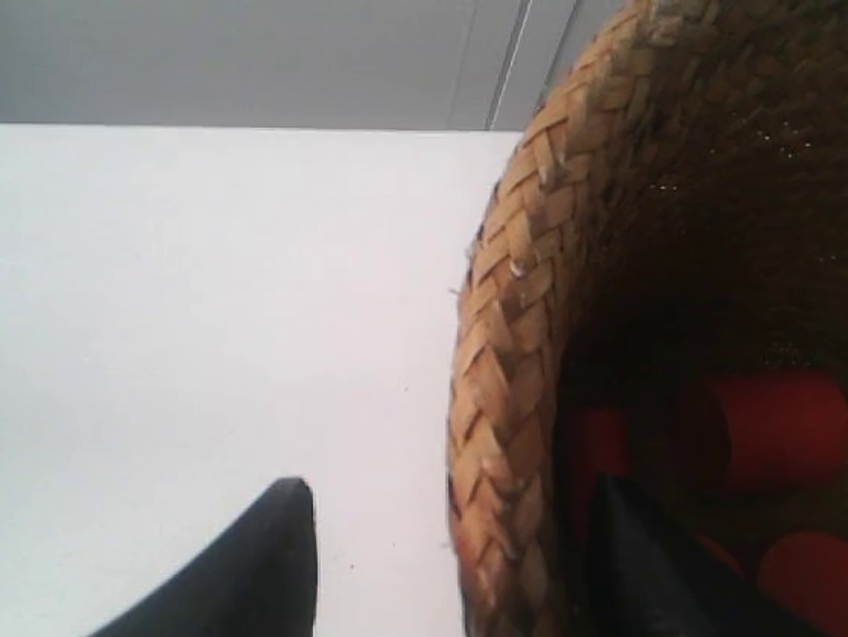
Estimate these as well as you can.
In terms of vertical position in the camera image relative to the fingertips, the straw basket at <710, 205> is further up.
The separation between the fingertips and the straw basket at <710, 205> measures 5.6 inches.
